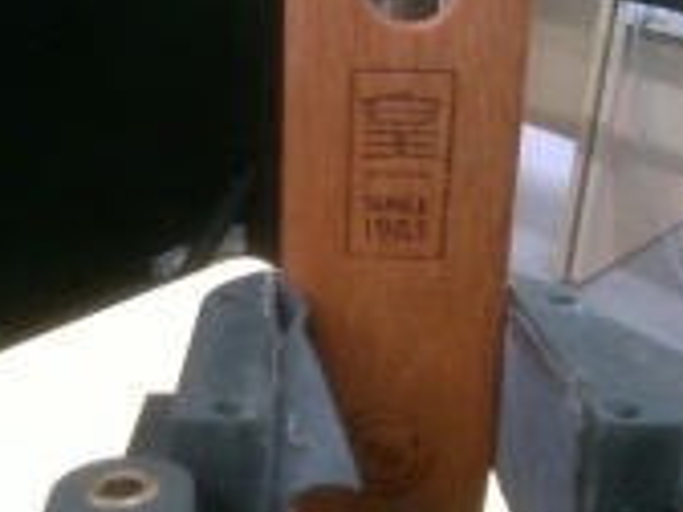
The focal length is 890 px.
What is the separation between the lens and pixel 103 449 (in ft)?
1.909

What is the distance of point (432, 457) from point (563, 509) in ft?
0.079

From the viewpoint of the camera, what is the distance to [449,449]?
10.2cm

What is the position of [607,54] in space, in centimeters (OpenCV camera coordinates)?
(48.9, -37.0, 166.2)

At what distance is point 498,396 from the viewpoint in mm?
102

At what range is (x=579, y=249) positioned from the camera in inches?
72.53

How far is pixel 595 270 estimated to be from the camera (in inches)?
75.63

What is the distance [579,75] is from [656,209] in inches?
17.43

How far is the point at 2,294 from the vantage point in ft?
3.291

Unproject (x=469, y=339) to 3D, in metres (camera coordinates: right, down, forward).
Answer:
(0.014, 0.009, 0.097)

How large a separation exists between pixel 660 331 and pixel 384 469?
6.026 ft

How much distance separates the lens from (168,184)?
45.49 inches

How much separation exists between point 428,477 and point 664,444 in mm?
34

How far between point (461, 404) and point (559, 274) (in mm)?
1838

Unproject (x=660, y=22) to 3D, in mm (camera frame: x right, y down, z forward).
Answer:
(565, -414, 1604)

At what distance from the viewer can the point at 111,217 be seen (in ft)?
3.602

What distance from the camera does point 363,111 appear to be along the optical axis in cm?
8.7
